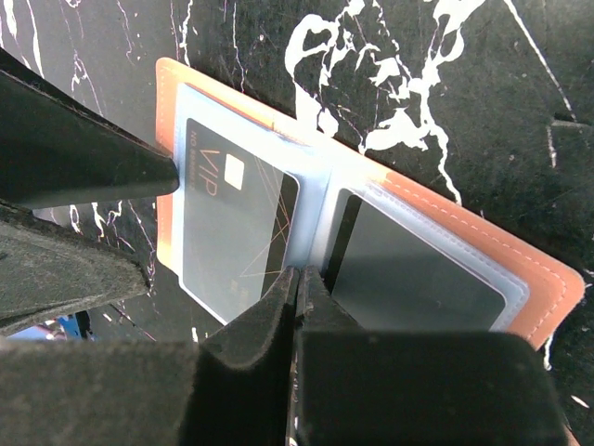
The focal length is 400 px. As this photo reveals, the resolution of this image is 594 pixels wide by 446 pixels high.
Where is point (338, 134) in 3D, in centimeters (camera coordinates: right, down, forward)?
(1.3, -2.8, 12.5)

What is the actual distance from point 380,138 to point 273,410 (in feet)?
0.266

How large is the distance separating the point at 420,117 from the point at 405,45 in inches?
0.73

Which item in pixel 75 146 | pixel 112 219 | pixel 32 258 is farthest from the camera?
pixel 112 219

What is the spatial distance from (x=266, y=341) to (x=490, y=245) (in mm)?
62

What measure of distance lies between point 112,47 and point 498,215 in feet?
0.583

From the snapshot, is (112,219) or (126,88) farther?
(112,219)

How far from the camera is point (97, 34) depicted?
190mm

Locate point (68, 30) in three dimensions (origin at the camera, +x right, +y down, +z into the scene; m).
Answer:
(-0.113, -0.096, 0.206)

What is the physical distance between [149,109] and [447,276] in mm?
148

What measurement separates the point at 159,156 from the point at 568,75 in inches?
5.42

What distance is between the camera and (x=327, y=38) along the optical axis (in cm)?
11.6

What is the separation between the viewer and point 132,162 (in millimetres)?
161

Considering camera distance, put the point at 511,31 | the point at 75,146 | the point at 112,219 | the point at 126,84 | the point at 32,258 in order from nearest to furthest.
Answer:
the point at 511,31, the point at 32,258, the point at 75,146, the point at 126,84, the point at 112,219

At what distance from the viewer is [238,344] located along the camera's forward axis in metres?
0.078

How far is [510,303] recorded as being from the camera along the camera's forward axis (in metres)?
0.097

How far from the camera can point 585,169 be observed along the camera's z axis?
86 millimetres

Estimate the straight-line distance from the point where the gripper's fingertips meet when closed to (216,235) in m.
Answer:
0.038

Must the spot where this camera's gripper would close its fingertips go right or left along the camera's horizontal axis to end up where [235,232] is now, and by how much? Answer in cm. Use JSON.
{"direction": "left", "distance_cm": 2.4}

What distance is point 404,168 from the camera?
0.115m

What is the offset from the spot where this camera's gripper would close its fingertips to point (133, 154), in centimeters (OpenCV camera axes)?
(-6.4, -4.5, 0.9)

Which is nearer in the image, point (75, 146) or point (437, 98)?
point (437, 98)

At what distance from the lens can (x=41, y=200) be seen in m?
0.165

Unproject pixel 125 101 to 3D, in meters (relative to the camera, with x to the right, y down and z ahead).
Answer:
(-0.081, -0.057, 0.195)

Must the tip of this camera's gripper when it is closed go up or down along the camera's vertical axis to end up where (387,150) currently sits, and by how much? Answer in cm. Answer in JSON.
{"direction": "up", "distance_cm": 4.0}

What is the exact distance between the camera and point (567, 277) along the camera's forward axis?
3.66 inches
